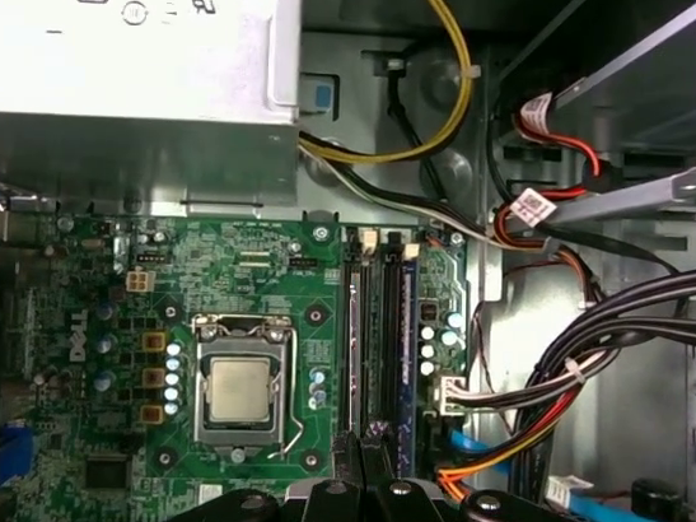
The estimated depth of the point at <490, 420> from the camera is 28.5 centimetres.
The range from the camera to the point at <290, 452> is 26.2 centimetres.
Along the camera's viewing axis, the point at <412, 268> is 25.6 centimetres out.
